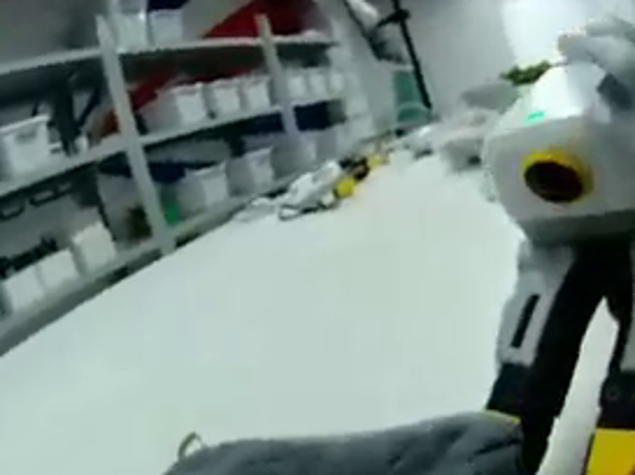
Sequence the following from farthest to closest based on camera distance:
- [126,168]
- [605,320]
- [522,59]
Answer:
[522,59] → [126,168] → [605,320]

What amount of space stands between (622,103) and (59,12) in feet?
12.014

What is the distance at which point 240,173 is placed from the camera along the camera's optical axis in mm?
3560

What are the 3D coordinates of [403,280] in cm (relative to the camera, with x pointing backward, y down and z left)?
(-52.2, 4.6, -9.2)

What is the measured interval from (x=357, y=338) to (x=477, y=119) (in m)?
0.853

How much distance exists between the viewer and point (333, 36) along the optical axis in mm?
4811

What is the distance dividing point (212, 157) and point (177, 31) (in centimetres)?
115.6

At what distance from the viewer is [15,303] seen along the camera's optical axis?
2156mm

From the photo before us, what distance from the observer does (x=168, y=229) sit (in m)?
2.707

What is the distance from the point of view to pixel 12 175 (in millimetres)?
1981

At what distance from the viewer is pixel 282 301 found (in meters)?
0.600

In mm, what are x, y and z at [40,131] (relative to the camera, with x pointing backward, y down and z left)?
(-2108, -525, 1376)

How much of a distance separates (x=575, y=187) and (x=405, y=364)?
0.209 m

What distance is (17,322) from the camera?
2.032 meters

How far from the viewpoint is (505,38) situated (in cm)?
517.6

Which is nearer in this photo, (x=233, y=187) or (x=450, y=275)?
(x=450, y=275)

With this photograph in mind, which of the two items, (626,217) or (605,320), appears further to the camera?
(605,320)

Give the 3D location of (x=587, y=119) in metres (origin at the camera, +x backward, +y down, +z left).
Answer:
(-0.157, -0.045, -0.096)

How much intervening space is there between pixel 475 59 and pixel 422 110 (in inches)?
153.69

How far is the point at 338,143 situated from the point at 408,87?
2.525m

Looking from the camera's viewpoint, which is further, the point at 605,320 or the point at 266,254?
the point at 266,254

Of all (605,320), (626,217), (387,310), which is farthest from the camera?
(387,310)

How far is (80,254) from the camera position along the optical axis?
252.6 cm
